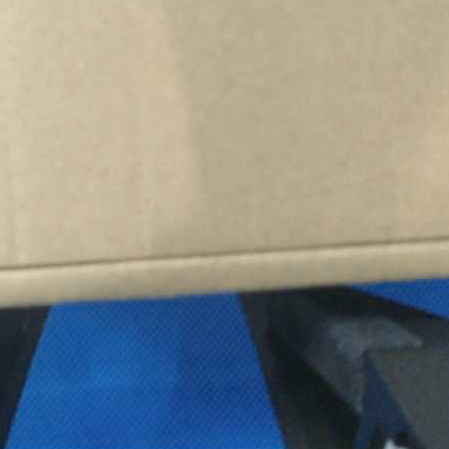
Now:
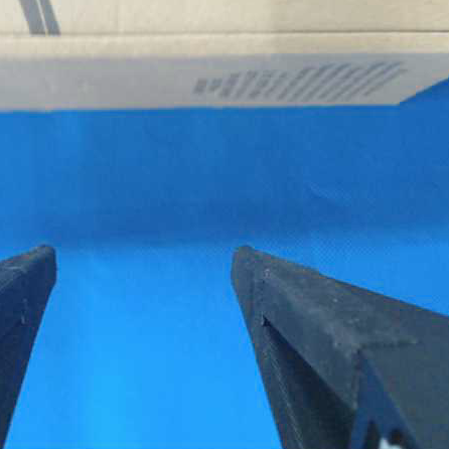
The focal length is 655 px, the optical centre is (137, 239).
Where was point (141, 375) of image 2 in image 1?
out of view
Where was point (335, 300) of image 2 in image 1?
on the gripper
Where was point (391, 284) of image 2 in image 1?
out of view
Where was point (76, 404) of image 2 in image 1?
out of view
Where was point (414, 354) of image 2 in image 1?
on the gripper
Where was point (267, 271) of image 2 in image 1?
moved
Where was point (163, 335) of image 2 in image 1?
out of view
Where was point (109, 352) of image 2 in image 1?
out of view
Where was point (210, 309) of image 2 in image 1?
out of view
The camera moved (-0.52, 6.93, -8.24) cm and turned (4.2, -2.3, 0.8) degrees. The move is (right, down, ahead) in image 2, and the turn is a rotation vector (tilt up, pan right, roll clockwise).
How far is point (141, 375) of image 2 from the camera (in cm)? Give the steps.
Match in image 1: out of view, so can't triangulate
Depth by eye ~ 25.0 cm
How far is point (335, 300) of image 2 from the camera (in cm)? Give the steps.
Match in image 1: it moves with the camera, so can't triangulate
Depth by eye ~ 10.4 cm
